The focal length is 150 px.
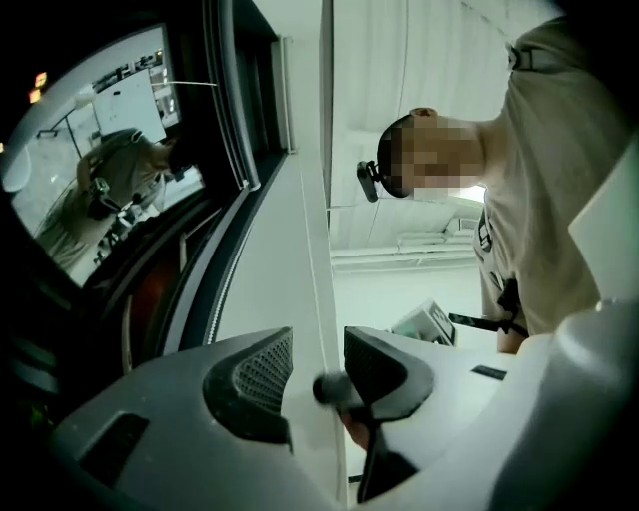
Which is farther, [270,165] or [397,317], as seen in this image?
[397,317]

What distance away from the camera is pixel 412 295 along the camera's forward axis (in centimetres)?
189.1

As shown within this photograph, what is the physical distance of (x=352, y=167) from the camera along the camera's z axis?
130.5cm

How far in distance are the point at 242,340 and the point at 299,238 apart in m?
0.348

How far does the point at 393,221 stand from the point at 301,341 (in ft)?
6.754

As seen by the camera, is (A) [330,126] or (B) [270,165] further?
(A) [330,126]

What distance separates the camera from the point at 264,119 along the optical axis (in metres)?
0.809

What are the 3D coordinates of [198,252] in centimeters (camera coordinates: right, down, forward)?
(-25.4, -0.7, 26.8)

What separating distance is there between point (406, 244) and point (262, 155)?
1.985m

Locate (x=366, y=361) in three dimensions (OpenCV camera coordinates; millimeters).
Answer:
(25, 56, 67)

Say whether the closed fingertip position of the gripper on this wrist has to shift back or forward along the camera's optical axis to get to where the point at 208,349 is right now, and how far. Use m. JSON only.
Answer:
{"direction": "back", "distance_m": 0.052}

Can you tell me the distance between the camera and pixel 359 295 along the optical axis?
1987mm

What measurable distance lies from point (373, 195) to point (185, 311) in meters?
0.454

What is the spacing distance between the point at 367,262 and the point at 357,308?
62.6cm

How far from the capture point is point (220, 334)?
23.3 centimetres

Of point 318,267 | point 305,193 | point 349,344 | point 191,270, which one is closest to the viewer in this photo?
point 349,344

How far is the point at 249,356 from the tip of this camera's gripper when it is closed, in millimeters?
66

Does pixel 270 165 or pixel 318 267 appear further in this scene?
pixel 270 165

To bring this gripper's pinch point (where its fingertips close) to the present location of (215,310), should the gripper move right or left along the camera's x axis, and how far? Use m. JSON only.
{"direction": "left", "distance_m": 0.206}

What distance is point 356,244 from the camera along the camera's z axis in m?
2.234

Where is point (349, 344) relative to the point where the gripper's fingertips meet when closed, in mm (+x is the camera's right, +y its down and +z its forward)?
(11, 3, -24)

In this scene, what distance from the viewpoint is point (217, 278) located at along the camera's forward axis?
282mm

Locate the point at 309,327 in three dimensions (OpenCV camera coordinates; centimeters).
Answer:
(-1.9, 13.0, 25.4)

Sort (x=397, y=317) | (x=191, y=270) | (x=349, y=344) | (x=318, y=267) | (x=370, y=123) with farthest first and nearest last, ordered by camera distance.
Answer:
(x=397, y=317), (x=370, y=123), (x=318, y=267), (x=191, y=270), (x=349, y=344)

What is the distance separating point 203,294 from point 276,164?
0.770 m

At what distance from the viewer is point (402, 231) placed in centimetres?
202.5

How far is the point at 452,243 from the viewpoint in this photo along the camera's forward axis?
1901 mm
